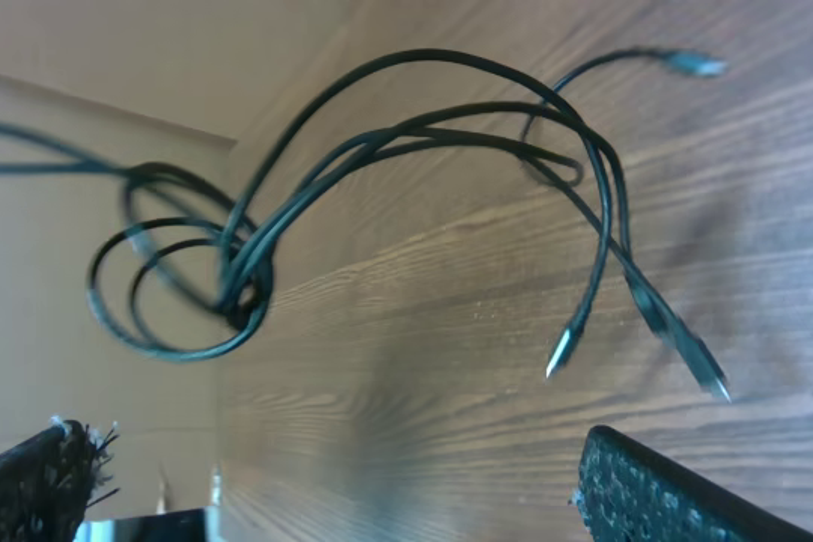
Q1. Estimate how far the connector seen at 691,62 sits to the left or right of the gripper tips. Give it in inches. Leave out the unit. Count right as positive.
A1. 8.7

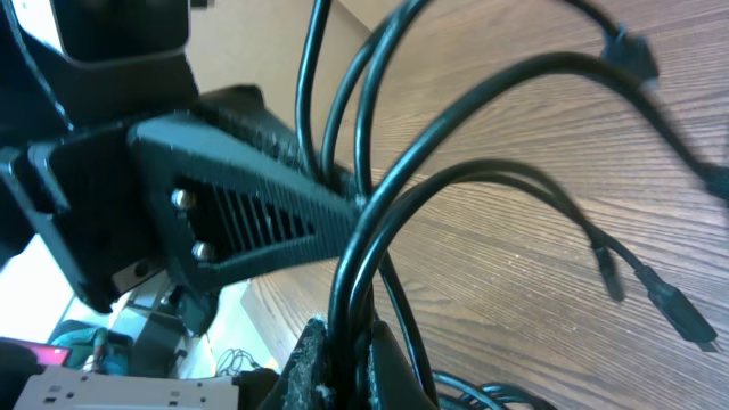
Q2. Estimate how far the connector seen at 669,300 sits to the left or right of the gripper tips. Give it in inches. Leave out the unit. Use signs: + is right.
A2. 9.8

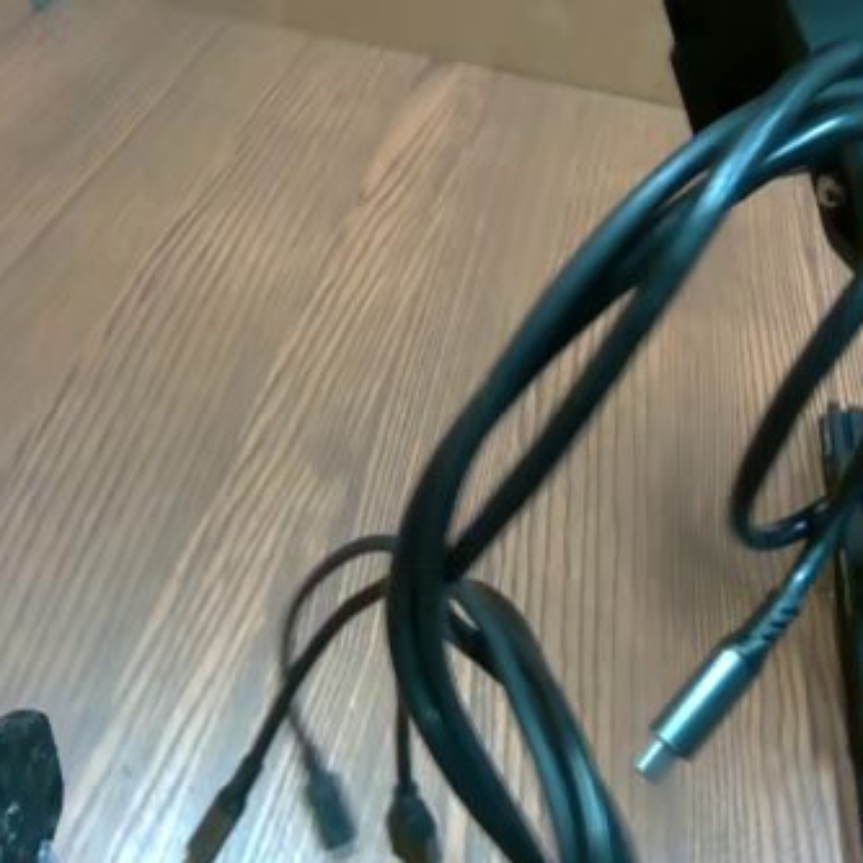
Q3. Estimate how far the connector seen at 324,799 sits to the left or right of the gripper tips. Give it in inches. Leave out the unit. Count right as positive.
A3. -2.9

